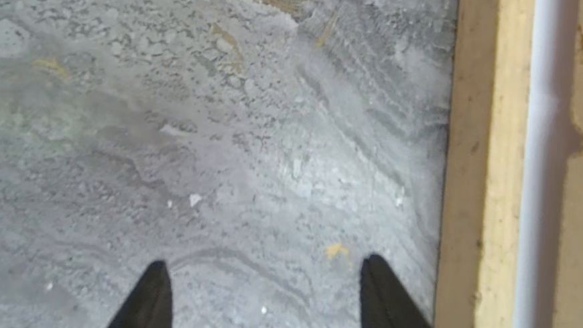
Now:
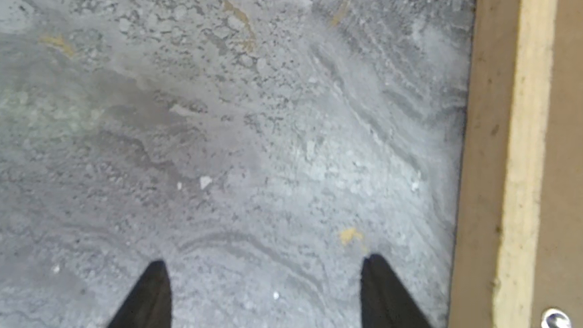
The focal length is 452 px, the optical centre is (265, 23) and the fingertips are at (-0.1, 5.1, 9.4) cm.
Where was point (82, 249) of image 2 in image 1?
[74, 267]
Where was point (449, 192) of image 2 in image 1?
[432, 208]
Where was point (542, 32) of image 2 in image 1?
[519, 53]
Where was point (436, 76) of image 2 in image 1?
[418, 95]
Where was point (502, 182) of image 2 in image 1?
[482, 197]
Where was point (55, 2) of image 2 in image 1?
[50, 27]
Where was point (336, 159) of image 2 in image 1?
[322, 177]
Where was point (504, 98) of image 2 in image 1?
[484, 116]
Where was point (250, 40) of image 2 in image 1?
[238, 62]
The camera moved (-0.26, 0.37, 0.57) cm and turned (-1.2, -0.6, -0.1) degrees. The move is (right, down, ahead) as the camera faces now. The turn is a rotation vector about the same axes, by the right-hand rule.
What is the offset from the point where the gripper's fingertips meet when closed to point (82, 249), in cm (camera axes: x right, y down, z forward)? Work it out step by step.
In image 1: (74, 267)
Lens distortion: small
Without the rotation = (74, 267) rotated by (1.2, 0.6, 0.1) degrees = (81, 254)
Shift in y = 254 - 249 = 5 px, too small to triangulate
Depth by eye ~ 12.8 cm
Right of the camera ~ -5.2 cm
Down from the camera ~ 6.0 cm
From the fingertips = (right, down, depth) - fingertips = (-5.2, 6.0, 12.8) - (-0.1, 5.1, 9.4) = (-5.1, 0.9, 3.4) cm
Would closing now pinch that exact spot? no
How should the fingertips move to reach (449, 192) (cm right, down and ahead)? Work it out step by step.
In image 1: (432, 208)
Lens distortion: small
Without the rotation = (432, 208) rotated by (1.2, 0.6, 0.1) degrees = (436, 198)
Shift in x = 436 - 449 = -13 px
Pixels from centre = 436 - 265 = 171 px
Depth = (focal length * move right - pixels from centre * move ahead) / shift = (452 * (-0.26) - 171 * 0.57) / (-13) = (-117.52 - 97.47) / (-13) = -214.99 / (-13) = 16.5 cm
Right of the camera ~ 6.8 cm
Down from the camera ~ 5.8 cm
From the fingertips = (right, down, depth) - fingertips = (6.8, 5.8, 16.5) - (-0.1, 5.1, 9.4) = (6.9, 0.7, 7.1) cm
Would closing now pinch that exact spot? no
